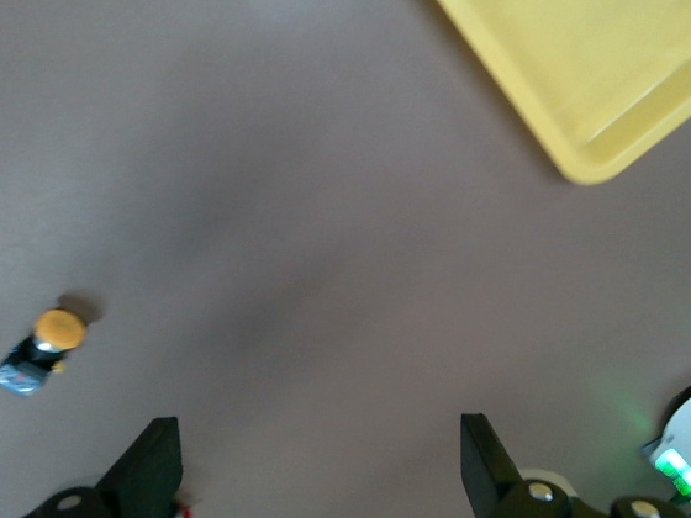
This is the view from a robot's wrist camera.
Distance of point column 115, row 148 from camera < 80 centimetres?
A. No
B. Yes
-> B
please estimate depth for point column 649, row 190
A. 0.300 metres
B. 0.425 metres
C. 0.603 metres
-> B
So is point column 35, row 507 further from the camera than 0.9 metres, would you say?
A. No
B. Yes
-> A
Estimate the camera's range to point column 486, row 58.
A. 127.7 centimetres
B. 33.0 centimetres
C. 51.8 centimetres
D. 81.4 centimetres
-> B
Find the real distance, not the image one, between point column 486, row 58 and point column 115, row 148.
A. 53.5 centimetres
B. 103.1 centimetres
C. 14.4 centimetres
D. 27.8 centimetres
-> D
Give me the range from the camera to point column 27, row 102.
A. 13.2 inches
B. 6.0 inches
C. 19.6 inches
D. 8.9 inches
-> A
